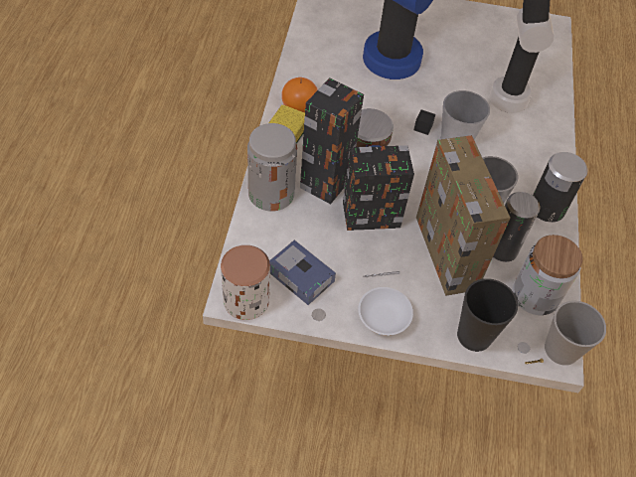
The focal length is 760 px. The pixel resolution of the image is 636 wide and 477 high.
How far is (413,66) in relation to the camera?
1539 millimetres

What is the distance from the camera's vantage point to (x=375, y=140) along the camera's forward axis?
4.630 ft

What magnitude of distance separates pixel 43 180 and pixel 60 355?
0.56m

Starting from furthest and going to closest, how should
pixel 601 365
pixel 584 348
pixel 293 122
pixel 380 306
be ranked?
pixel 601 365
pixel 293 122
pixel 380 306
pixel 584 348

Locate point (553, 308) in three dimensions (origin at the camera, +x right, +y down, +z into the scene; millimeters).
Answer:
(379, 113, 1235)

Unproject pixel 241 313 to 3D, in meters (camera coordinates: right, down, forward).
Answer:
(-0.119, 0.117, 1.192)

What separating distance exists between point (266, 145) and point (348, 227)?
0.20 metres

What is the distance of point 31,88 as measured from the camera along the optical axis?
2.36 metres

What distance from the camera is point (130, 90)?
2379mm

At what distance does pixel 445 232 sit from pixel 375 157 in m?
0.17

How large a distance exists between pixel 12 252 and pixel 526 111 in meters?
1.34

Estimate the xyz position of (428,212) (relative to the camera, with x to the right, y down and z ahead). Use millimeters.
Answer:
(186, -44, 1281)

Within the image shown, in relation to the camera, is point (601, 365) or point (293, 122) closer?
point (293, 122)

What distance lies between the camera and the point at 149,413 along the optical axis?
5.833ft

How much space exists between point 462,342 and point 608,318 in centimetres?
96.6

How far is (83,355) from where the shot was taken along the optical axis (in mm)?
1853

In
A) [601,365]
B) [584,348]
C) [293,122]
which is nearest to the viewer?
[584,348]

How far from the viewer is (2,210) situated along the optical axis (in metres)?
2.09

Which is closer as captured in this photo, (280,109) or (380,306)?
(380,306)

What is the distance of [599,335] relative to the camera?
1.15 meters

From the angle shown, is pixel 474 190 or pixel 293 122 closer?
pixel 474 190

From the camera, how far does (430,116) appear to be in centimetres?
145.9

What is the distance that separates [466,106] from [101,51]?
1466 millimetres
